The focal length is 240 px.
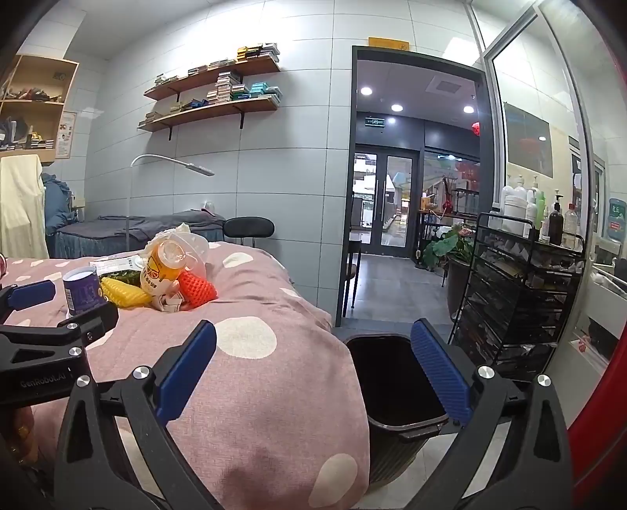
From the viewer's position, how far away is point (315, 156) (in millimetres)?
1402

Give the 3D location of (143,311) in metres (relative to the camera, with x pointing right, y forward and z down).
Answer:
(-0.249, 0.279, 0.082)

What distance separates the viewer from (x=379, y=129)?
3946 millimetres

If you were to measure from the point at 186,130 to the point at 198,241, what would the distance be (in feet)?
5.218

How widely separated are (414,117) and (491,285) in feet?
13.597

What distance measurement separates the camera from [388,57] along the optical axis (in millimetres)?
1199

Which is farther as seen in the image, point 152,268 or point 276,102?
point 276,102

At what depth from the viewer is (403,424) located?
1.614 ft

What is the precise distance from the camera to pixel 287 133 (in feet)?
4.585

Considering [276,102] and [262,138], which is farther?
[262,138]

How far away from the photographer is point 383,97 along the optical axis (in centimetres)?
321.1

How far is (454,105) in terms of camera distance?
283.4 centimetres

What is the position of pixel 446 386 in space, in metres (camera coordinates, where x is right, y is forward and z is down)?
(0.053, 0.076, 0.053)

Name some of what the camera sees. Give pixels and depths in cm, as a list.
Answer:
- black trash bin (396, 396): 56.1 cm

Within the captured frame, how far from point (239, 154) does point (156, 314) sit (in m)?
1.461

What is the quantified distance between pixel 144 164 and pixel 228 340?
7.229 feet

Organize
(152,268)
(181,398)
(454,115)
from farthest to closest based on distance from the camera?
(454,115), (152,268), (181,398)

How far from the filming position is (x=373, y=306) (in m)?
2.329
